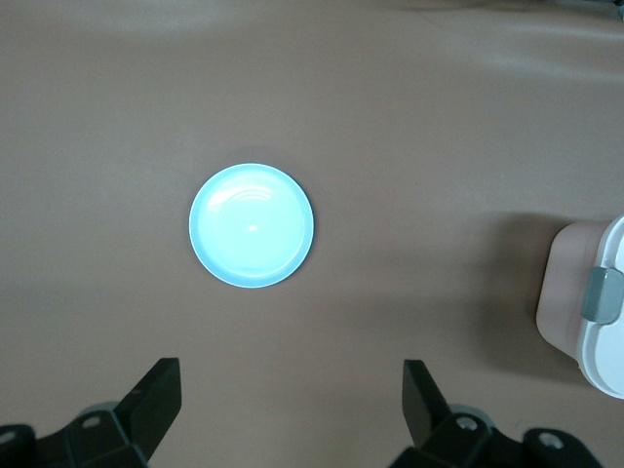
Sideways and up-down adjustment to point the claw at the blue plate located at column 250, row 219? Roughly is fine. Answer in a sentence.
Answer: To center the blue plate on the tool axis, the gripper moves 89 mm to the left and 54 mm up.
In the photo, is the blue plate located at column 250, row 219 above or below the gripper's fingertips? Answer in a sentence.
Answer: In the photo, the blue plate located at column 250, row 219 is above the gripper's fingertips.
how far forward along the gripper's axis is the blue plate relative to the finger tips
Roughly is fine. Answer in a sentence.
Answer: The axial distance from the jaws to the blue plate is 417 mm.
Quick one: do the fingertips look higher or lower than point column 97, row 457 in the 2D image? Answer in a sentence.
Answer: In the 2D image, the fingertips appear higher than point column 97, row 457.
